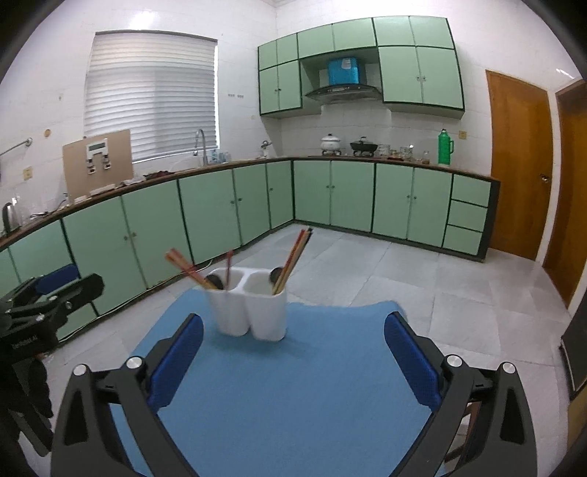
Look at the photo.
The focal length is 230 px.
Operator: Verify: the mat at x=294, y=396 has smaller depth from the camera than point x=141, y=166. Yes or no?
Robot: Yes.
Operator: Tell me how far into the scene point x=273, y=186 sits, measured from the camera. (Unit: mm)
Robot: 2244 mm.
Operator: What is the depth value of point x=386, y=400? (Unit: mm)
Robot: 273 mm.
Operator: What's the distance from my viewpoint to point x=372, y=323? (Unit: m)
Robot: 0.444 m.
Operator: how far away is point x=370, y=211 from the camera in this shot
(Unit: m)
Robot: 2.112 m.
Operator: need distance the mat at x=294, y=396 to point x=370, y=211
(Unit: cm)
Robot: 206.0 cm.
